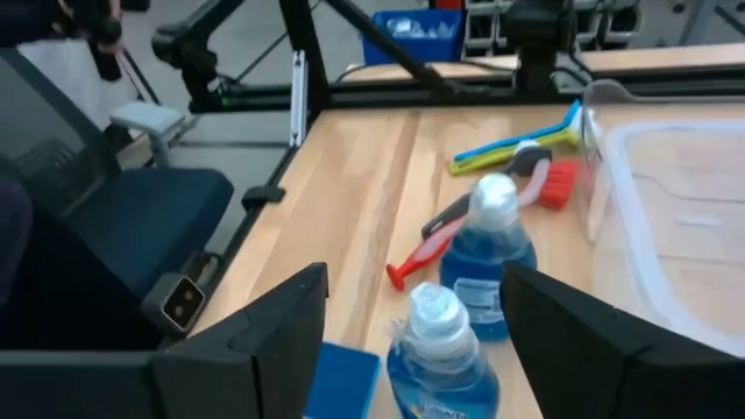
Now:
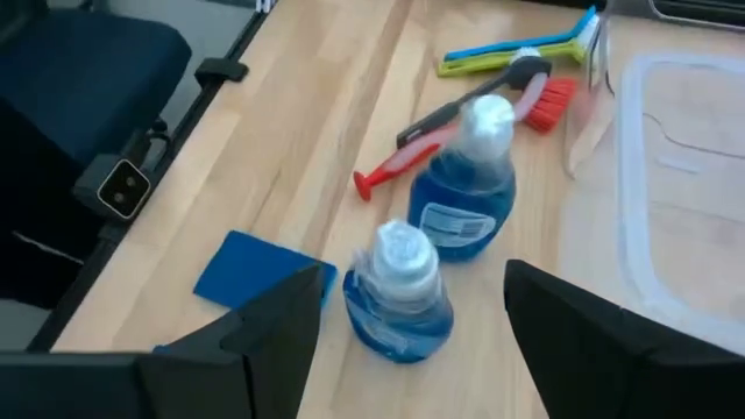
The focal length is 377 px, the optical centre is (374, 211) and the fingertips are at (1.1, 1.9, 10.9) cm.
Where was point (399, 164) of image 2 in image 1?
[427, 253]
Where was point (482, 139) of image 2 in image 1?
[491, 210]
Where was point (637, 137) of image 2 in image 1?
[633, 195]
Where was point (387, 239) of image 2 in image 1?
[419, 298]
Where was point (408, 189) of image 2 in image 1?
[436, 271]
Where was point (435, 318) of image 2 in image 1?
[478, 378]
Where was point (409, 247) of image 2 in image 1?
[439, 301]
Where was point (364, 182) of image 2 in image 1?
[397, 273]
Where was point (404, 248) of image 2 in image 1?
[435, 303]
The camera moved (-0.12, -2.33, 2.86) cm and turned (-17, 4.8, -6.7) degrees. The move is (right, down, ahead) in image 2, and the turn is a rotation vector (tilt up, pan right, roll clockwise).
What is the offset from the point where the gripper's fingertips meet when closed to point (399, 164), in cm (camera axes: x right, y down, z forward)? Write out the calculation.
Match in image 1: (427, 253)
Lens distortion: small
Without the rotation = (427, 253) rotated by (17, -4.8, 6.7) degrees = (397, 145)
Parallax in y = 145 − 164 = -19 px
Pixels from centre = 145 − 211 = -66 px
Depth = (focal length × move down − pixels from centre × move ahead) ÷ parallax = (377 × (-2.33) − (-66) × 2.86) ÷ (-19) = (-878.41 − (-188.76)) ÷ (-19) = -689.65 ÷ (-19) = 36.3 cm
Right of the camera = (x − centre x) × depth ÷ focal length = (399 − 374) × 36.3 ÷ 377 = 2.4 cm
Down from the camera = (y − centre y) × depth ÷ focal length = (164 − 211) × 36.3 ÷ 377 = -4.5 cm
Offset = (right, down, depth) − fingertips = (2.4, -4.5, 36.3) − (1.1, 1.9, 10.9) = (1.3, -6.4, 25.4) cm
Is that point where the fingertips would close? no
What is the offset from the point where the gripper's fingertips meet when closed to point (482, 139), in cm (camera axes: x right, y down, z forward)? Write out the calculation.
Match in image 1: (491, 210)
Lens distortion: small
Without the rotation = (491, 210) rotated by (17, -4.8, 6.7) degrees = (467, 109)
Parallax in y = 109 − 139 = -30 px
Pixels from centre = 109 − 211 = -102 px
Depth = (focal length × move down − pixels from centre × move ahead) ÷ parallax = (377 × (-2.33) − (-102) × 2.86) ÷ (-30) = (-878.41 − (-291.72)) ÷ (-30) = -586.69 ÷ (-30) = 19.6 cm
Right of the camera = (x − centre x) × depth ÷ focal length = (482 − 374) × 19.6 ÷ 377 = 5.6 cm
Down from the camera = (y − centre y) × depth ÷ focal length = (139 − 211) × 19.6 ÷ 377 = -3.7 cm
Offset = (right, down, depth) − fingertips = (5.6, -3.7, 19.6) − (1.1, 1.9, 10.9) = (4.5, -5.6, 8.7) cm
Is that point where the fingertips would close? no
